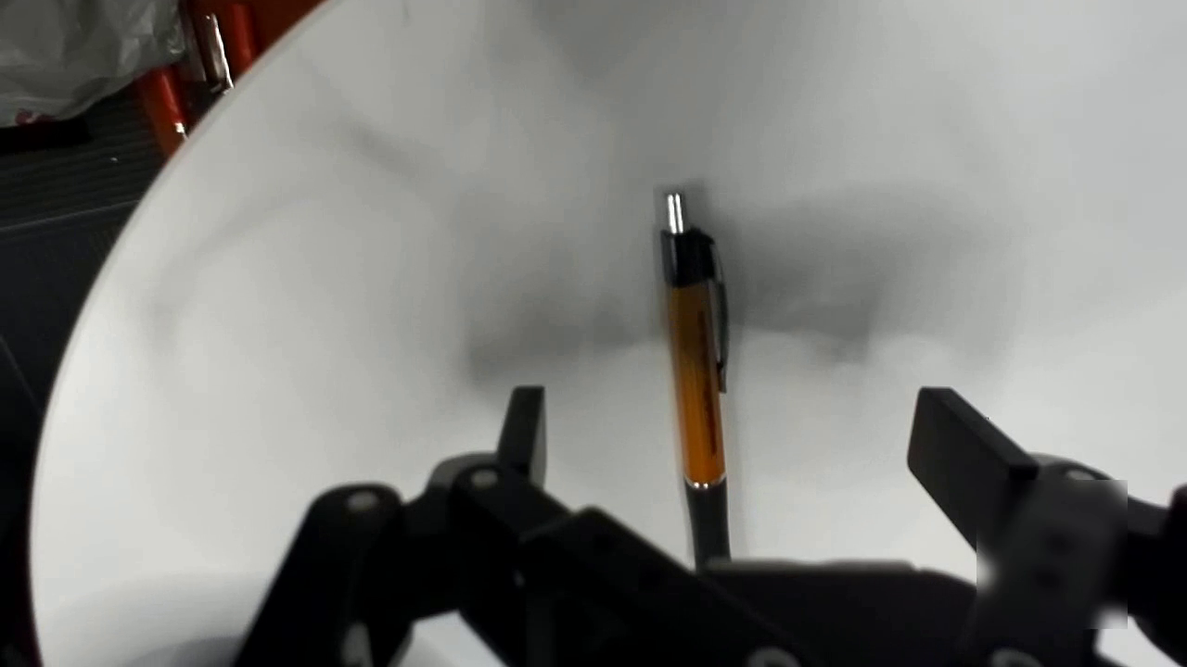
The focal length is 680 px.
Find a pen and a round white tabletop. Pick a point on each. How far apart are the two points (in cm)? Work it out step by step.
Pen: pixel (698, 380), depth ≈ 19.0 cm
Round white tabletop: pixel (306, 389), depth ≈ 20.4 cm
Difference in the image plane ≈ 11.6 cm
Depth difference = 20.4 - 19.0 = 1.4 cm
Total distance = √(difference in the image plane² + depth difference²) = √(11.6² + 1.4²) = 11.7 cm
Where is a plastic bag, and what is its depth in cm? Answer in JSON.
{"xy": [84, 56], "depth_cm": 74.8}
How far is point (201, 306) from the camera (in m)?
0.195
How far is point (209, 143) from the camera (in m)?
0.179
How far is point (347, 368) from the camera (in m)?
0.202
